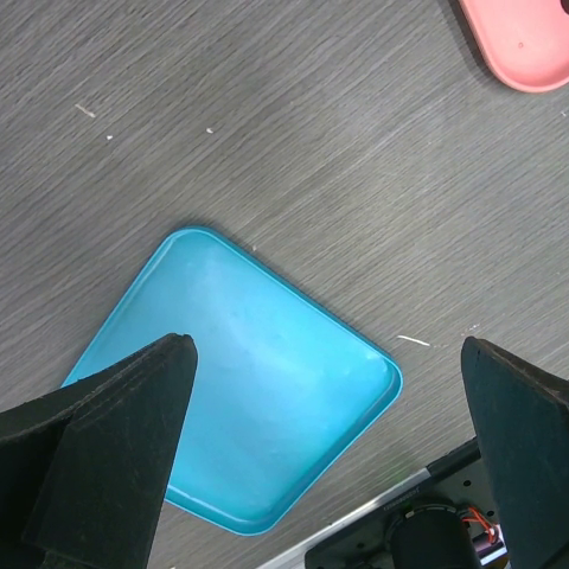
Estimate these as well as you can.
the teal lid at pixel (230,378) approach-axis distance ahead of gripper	7 cm
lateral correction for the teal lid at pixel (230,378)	7 cm to the left
